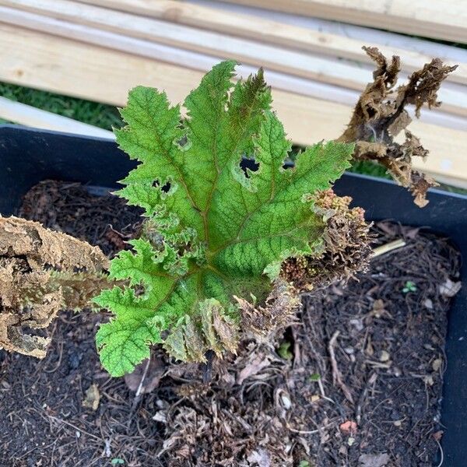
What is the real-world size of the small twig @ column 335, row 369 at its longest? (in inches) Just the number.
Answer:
2.2
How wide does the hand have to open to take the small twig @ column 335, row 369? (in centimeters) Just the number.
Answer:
0.4
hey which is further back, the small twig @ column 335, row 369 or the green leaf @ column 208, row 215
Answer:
small twig
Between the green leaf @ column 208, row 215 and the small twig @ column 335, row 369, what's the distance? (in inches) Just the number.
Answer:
7.2
